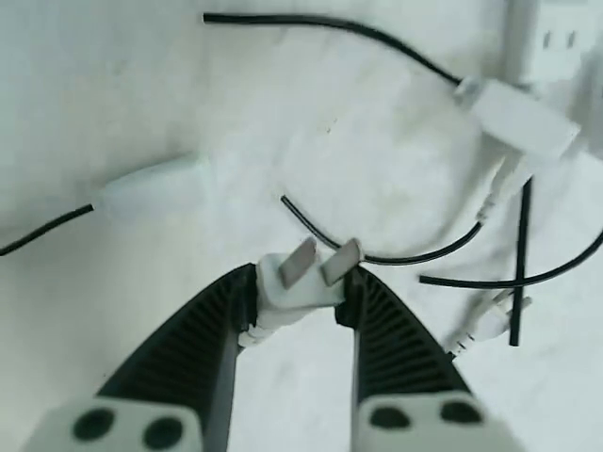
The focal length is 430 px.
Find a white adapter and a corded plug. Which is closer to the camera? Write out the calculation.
White adapter: pixel (551, 33), depth ≈ 19.4 cm
Corded plug: pixel (486, 322), depth ≈ 24.3 cm
Comparison: 19.4 < 24.3
Answer: white adapter
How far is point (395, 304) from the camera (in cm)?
10.9
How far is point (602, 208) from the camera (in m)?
0.24
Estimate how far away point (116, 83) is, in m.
0.21
